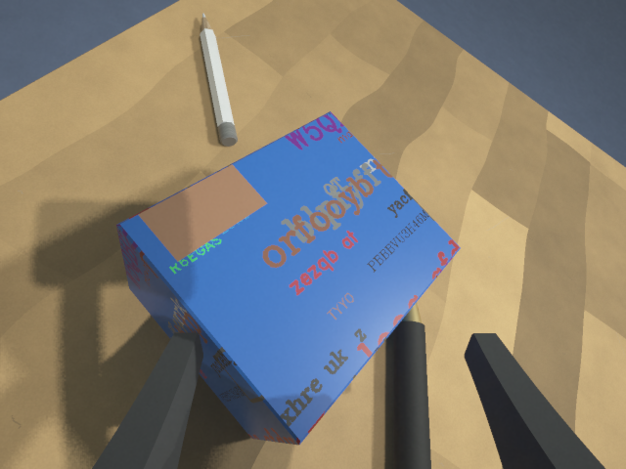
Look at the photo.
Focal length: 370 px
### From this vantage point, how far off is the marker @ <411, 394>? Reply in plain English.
Roughly 17.4 cm.

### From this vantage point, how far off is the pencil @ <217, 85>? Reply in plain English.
Roughly 22.3 cm.

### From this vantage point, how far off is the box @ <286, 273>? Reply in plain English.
Roughly 12.4 cm.

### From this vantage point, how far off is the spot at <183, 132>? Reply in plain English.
Roughly 21.1 cm.

